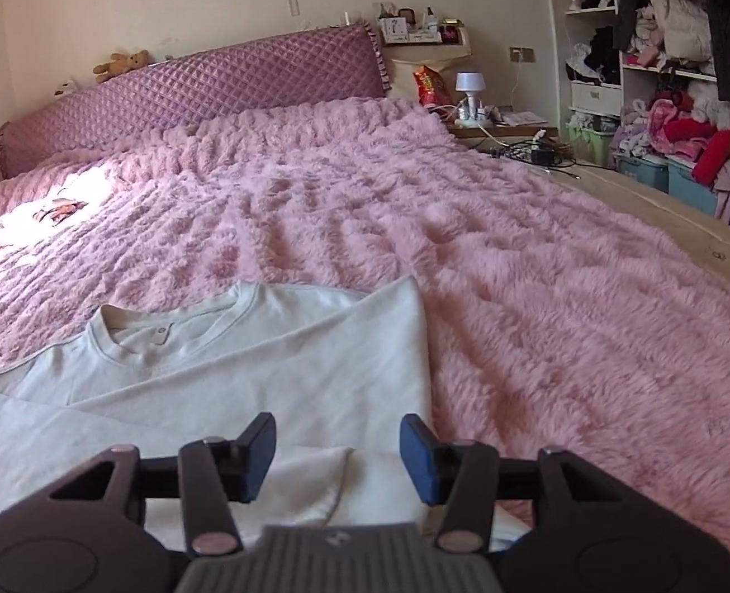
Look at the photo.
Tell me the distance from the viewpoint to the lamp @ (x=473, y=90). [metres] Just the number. 1.312
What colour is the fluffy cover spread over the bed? The fluffy cover is pink.
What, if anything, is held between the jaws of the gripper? Nothing appears to be held.
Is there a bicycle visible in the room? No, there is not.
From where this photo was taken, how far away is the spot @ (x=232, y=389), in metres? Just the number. 0.295
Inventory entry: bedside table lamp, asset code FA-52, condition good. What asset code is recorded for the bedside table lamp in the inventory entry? FA-52
